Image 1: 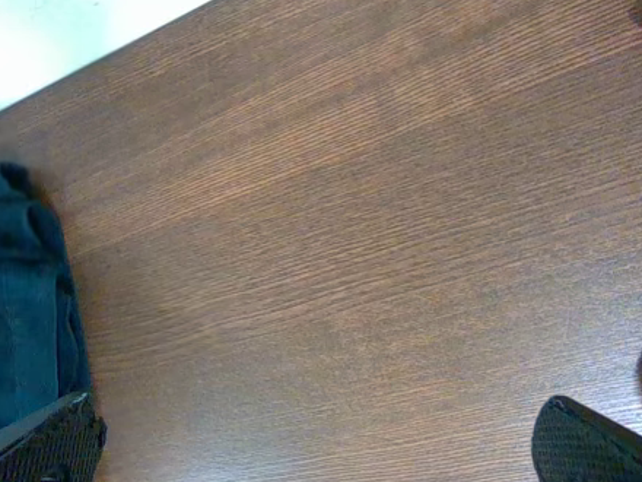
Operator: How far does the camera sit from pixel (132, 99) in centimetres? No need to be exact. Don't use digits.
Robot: thirty-nine centimetres
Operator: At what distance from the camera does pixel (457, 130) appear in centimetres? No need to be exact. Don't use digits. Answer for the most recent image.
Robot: thirty-two centimetres
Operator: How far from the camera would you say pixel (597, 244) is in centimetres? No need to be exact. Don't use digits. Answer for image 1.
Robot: twenty-nine centimetres
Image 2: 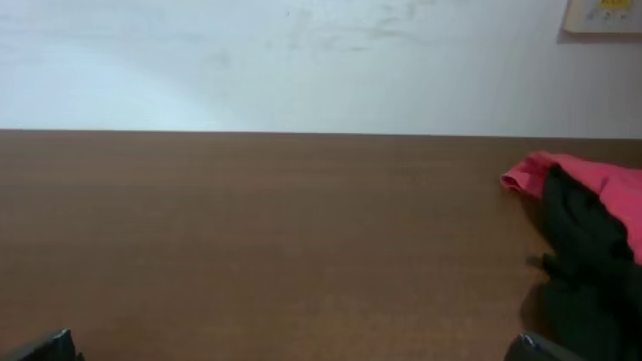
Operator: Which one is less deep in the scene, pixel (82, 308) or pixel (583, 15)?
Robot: pixel (82, 308)
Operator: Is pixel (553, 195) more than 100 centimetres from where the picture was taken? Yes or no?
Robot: no
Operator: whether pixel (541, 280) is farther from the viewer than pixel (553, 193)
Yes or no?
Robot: no
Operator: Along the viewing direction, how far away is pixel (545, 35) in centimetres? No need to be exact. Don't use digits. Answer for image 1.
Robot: thirty centimetres
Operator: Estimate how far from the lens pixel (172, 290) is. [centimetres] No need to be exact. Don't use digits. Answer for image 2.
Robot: thirty-four centimetres
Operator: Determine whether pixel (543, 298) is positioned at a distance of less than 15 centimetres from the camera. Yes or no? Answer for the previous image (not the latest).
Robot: no
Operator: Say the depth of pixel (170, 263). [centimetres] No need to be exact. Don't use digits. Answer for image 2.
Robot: thirty-seven centimetres
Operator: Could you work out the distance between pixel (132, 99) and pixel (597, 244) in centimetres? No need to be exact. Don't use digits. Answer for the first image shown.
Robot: thirty-six centimetres
